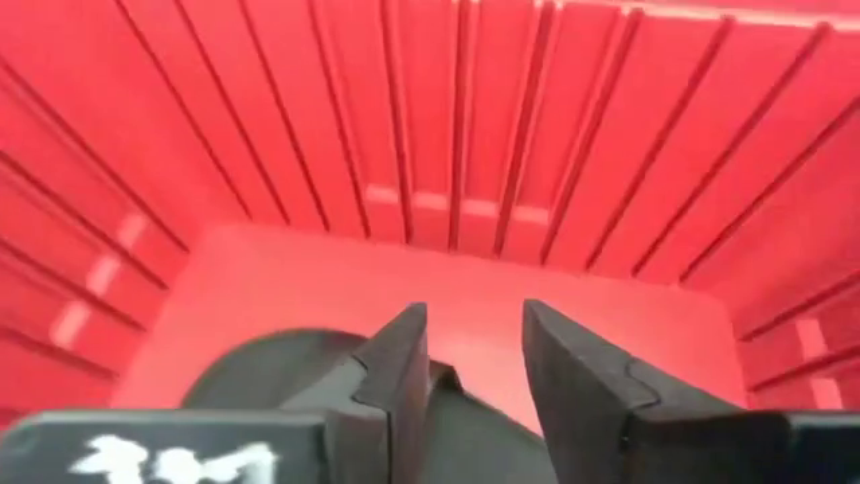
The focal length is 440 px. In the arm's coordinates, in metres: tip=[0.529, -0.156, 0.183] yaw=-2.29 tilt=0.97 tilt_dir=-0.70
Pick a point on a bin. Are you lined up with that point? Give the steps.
Bin: at (293, 163)
Spot straight below the gripper: (456, 439)
Gap right in the picture ≈ -0.097 m
Gap up in the picture ≈ 0.145 m
Picture right, in the arm's axes = (cos(yaw), sin(yaw)) = (cos(-2.29), sin(-2.29)) = (-0.659, -0.752)
Picture up, in the arm's axes = (-sin(yaw), cos(yaw)) = (0.752, -0.659)
Move = gap right × picture right + gap up × picture up = -0.097 × (-0.659, -0.752) + 0.145 × (0.752, -0.659) = (0.173, -0.023) m
New position = tip + move = (0.529, -0.156) + (0.173, -0.023) = (0.702, -0.179) m
Length of the move = √(0.173² + (-0.023)²) = 0.175 m
Lined up (within 0.02 m)? 0.175 ≥ 0.02, so no
